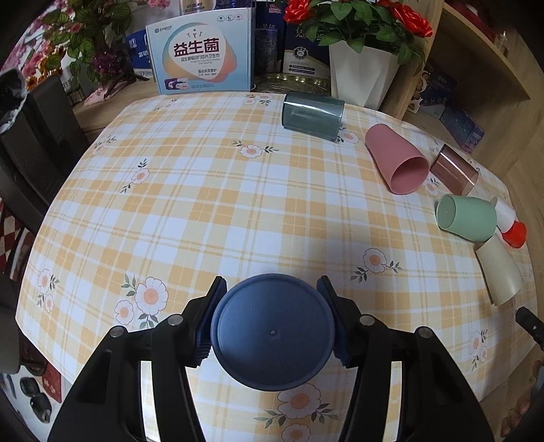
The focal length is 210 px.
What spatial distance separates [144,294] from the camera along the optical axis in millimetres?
169

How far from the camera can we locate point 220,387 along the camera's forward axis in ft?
0.440

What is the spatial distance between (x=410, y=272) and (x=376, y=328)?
0.572 ft

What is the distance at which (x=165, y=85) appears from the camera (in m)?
0.415

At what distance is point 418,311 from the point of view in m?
0.172

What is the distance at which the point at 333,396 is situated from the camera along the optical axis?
5.21 inches

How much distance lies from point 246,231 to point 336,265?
9.6 cm

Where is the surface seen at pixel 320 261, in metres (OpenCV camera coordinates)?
(0.049, 0.035, 0.199)

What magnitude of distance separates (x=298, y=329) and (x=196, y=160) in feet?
0.831

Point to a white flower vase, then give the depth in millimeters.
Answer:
(362, 71), 295 millimeters

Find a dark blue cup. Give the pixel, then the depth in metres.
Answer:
[272, 332], 0.075 metres

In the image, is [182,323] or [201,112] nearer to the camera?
[182,323]

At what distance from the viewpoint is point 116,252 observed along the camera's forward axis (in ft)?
0.616

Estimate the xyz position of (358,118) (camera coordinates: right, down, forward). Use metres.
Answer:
(0.172, -0.210, 0.346)

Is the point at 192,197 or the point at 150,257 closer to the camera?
the point at 150,257

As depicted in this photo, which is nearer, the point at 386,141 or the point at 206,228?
the point at 206,228

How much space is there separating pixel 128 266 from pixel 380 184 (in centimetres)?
33.0

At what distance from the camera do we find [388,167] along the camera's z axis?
23.0 cm

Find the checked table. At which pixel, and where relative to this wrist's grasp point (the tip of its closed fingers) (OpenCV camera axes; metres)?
(204, 204), offset (-0.074, -0.059, 0.095)

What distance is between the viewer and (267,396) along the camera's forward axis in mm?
132

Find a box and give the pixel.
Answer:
(201, 51)
